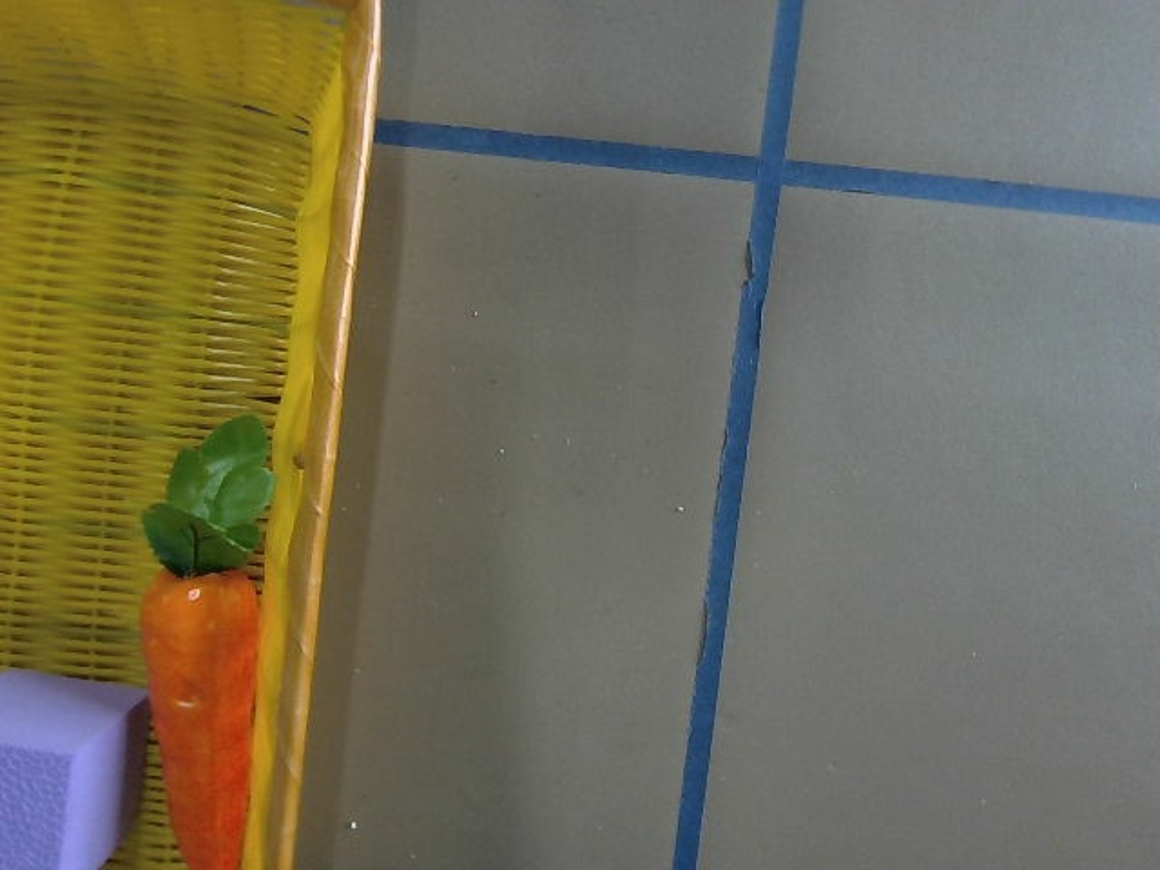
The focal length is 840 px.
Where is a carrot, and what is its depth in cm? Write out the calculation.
Pixel: (200, 606)
Edge pixels: (141, 637), (257, 646)
Span in pixels = √((257 − 141)² + (646 − 637)²) = 116 px
Actual span ≈ 4.1 cm
Distance = focal length × actual span ÷ span in pixels = 840 × 4.1 ÷ 116 = 29.7 cm
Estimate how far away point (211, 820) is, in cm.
32.2
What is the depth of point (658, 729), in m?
0.35
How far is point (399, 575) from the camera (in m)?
0.35
